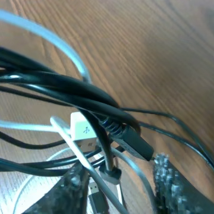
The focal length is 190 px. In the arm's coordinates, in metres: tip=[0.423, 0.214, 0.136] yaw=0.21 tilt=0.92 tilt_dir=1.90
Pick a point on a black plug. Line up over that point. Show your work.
Black plug: pixel (132, 142)
Going straight down, the gripper lands at: (120, 181)
Gap right in the image ≈ 0.009 m
Gap up in the image ≈ 0.014 m
Image right, in the arm's axes = (cos(yaw), sin(yaw)) = (cos(0.21), sin(0.21)) = (0.978, 0.208)
Image up, in the arm's axes = (-sin(yaw), cos(yaw)) = (-0.208, 0.978)
Move = gap right × image right + gap up × image up = 0.009 × (0.978, 0.208) + 0.014 × (-0.208, 0.978) = (0.006, 0.016) m
New position = tip + move = (0.423, 0.214) + (0.006, 0.016) = (0.429, 0.230) m
Length of the move = √(0.006² + 0.016²) = 0.017 m
Lined up to begin with (within 0.02 m)? 0.017 < 0.02, so yes
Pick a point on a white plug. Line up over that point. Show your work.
White plug: pixel (83, 128)
Going straight down, the gripper lands at: (120, 181)
Gap right in the image ≈ -0.013 m
Gap up in the image ≈ 0.020 m
Image right, in the arm's axes = (cos(yaw), sin(yaw)) = (cos(0.21), sin(0.21)) = (0.978, 0.208)
Image up, in the arm's axes = (-sin(yaw), cos(yaw)) = (-0.208, 0.978)
Move = gap right × image right + gap up × image up = -0.013 × (0.978, 0.208) + 0.020 × (-0.208, 0.978) = (-0.017, 0.017) m
New position = tip + move = (0.423, 0.214) + (-0.017, 0.017) = (0.406, 0.231) m
Length of the move = √((-0.017)² + 0.017²) = 0.024 m
Lined up to begin with (within 0.02 m)? 0.024 ≥ 0.02, so no
